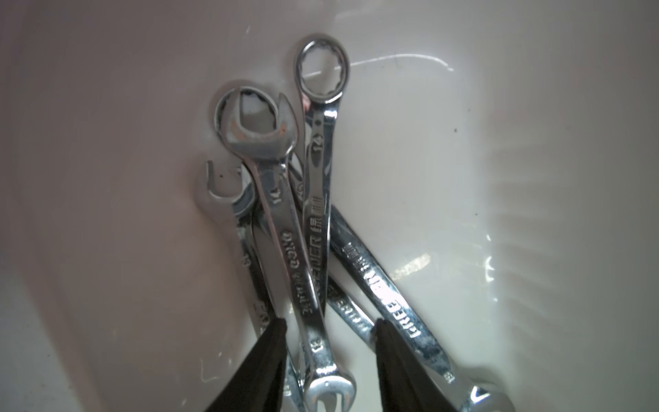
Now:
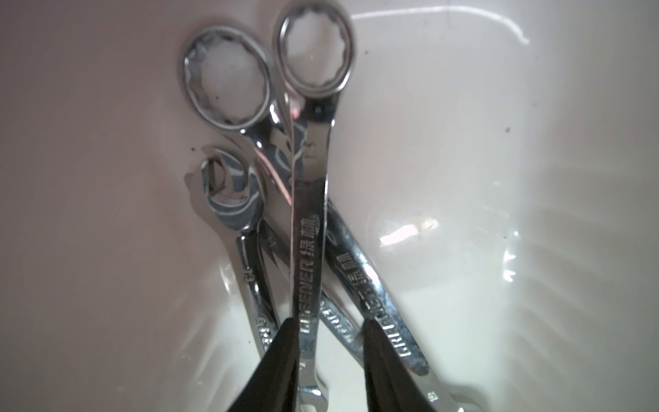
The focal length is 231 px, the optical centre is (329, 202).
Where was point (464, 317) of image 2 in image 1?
[461, 294]
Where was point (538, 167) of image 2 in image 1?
[485, 154]
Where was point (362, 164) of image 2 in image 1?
[354, 170]
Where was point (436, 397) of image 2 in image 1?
[452, 377]
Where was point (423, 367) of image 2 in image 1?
[433, 345]
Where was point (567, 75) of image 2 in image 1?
[485, 89]
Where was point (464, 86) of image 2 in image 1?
[418, 104]
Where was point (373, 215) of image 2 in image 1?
[368, 211]
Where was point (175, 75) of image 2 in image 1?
[209, 121]
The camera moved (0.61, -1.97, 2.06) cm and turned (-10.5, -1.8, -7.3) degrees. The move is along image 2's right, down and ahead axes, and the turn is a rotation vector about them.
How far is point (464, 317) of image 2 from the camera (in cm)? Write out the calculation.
In image 1: (461, 294)
Lens distortion: small, but non-square pixels can throw off triangulation
Depth ≈ 11.3 cm
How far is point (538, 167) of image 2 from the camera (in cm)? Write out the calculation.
In image 1: (485, 154)
Lens distortion: small
Corrected for the turn = (485, 154) rotated by (10.5, 1.8, 7.3) degrees = (512, 129)
Parallax in y = 129 - 167 = -38 px
Pixels from centre = 129 - 202 = -73 px
Depth = (focal length * move down - pixels from centre * move ahead) / parallax = (231 * (-1.97) - (-73) * 2.06) / (-38) = (-455.07 - (-150.38)) / (-38) = -304.69 / (-38) = 8.0 cm
